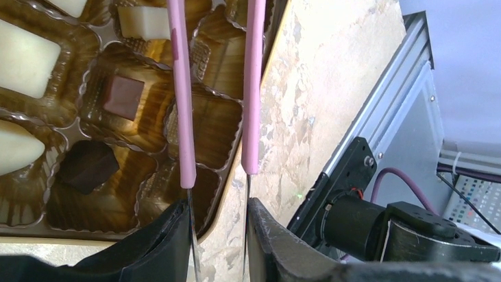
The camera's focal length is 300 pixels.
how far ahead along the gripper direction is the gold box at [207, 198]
0.021 m.

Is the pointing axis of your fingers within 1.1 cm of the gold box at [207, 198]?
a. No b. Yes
a. No

